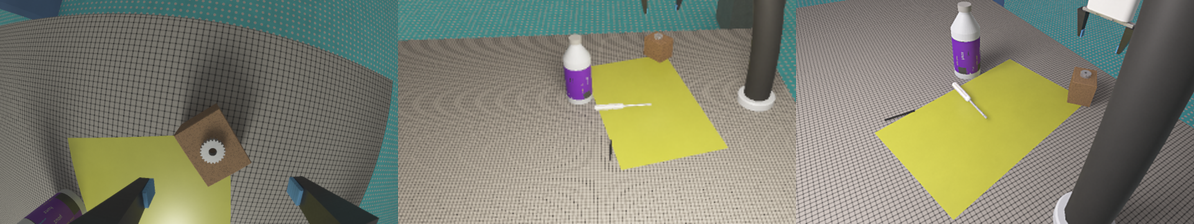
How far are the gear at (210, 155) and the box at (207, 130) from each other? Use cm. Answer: 2.4 cm.
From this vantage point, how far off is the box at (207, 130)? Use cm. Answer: 18.2 cm.
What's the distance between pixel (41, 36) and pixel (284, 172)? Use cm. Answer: 45.4 cm.
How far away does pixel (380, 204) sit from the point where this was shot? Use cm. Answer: 122.0 cm.
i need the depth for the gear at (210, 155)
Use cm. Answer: 17.7 cm.
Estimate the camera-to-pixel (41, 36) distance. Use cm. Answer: 23.8 cm.
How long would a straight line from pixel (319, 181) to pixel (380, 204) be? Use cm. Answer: 218.6 cm.
